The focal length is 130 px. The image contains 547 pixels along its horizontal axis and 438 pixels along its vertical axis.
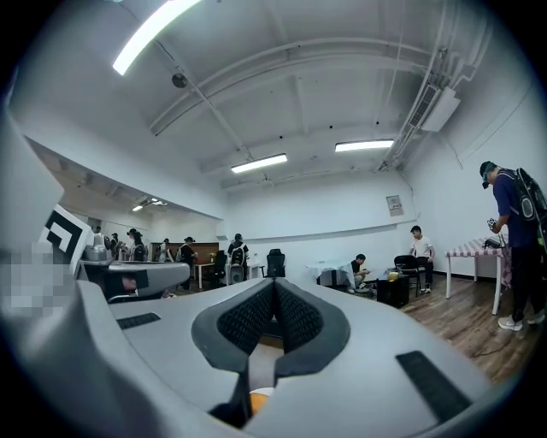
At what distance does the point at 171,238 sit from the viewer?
5283 mm

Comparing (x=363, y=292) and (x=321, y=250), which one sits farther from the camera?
(x=321, y=250)

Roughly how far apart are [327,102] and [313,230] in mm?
3089

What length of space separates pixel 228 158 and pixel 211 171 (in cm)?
64.8

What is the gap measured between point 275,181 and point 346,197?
2.19 meters

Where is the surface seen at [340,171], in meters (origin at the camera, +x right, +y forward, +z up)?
(1.918, 3.463, 1.263)

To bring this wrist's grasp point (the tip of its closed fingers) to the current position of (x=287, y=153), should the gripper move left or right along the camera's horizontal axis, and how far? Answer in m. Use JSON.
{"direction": "right", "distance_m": 0.341}

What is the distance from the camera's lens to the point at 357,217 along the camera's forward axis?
10.741 ft

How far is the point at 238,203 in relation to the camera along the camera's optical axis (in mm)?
4565

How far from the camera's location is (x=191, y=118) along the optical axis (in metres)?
2.02

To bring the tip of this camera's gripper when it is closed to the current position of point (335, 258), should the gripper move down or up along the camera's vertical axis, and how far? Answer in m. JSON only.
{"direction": "down", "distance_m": 1.150}

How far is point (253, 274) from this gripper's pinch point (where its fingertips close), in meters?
4.14

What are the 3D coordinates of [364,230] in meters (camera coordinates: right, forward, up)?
(2.479, 3.172, -0.438)

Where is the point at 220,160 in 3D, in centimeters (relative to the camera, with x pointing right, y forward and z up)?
(-154.7, 341.9, 156.0)

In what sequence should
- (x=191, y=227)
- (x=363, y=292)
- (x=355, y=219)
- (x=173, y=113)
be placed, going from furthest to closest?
1. (x=191, y=227)
2. (x=355, y=219)
3. (x=363, y=292)
4. (x=173, y=113)

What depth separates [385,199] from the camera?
3.08 meters

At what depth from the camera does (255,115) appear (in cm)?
224.4

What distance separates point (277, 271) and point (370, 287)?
233.6 cm

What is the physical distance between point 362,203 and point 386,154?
149.6 cm

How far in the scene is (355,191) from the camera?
3.43m

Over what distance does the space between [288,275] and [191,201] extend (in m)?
3.40

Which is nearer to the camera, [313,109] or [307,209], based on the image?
[313,109]

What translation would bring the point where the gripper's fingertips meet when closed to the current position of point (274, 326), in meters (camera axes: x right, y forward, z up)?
(0.007, 0.400, -0.477)

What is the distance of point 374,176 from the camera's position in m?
3.31

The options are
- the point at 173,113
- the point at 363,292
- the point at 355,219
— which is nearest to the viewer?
the point at 173,113

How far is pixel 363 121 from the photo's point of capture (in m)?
2.14

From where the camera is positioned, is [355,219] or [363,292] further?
[355,219]
